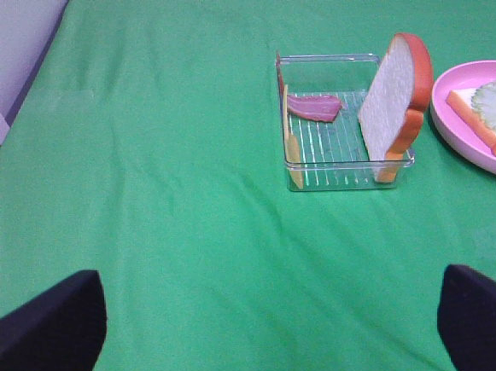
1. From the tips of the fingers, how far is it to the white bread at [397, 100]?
Something like 0.340 meters.
